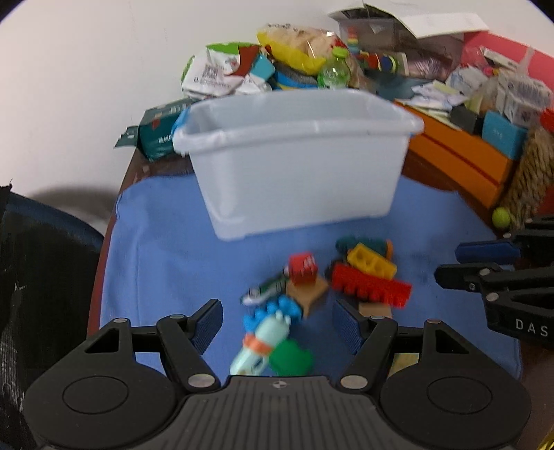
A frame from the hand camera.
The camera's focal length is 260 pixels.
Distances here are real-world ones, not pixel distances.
Query: Between pixel (x=220, y=113) and pixel (x=420, y=163), how far is it?
Result: 15.9 inches
Query: Camera-to-pixel (x=249, y=282) range?
Result: 10.6 inches
Query: Which is further off, pixel (x=409, y=102) or pixel (x=131, y=196)?
Result: pixel (x=409, y=102)
Query: Report the depth value at pixel (x=363, y=141).
Result: 9.5 inches
Query: What is the distance between the camera and pixel (x=420, y=163)?
Result: 18.2 inches
Query: Could you estimate how far pixel (x=258, y=273) is from the camera?
Result: 10.9 inches
